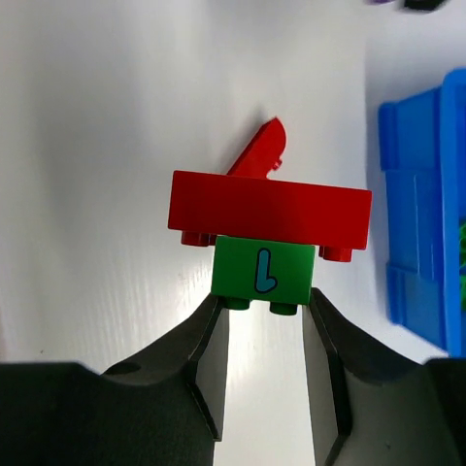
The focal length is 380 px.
Turning the picture 90 degrees clockwise into portrait, which half would hold the red lego at pixel 328,217, the top or bottom?
Bottom
If I crop a thin strip at a time from the right side, which of the green lego at pixel 252,269 or the red lego at pixel 328,217 stays in the picture longer?
The green lego
